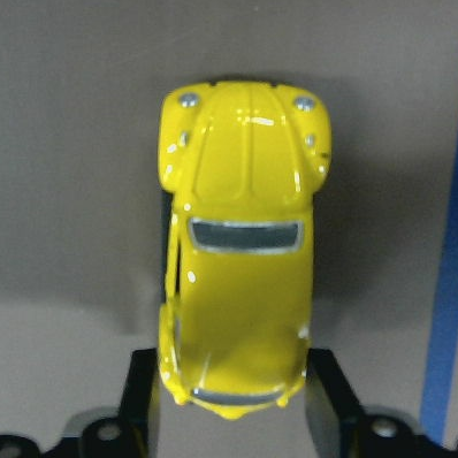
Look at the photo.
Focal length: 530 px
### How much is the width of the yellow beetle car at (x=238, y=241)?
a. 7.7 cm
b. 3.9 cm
b

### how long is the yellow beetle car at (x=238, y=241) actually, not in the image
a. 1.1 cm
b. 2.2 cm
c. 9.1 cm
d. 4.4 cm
c

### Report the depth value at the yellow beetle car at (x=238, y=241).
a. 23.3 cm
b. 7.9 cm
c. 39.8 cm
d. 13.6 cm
d

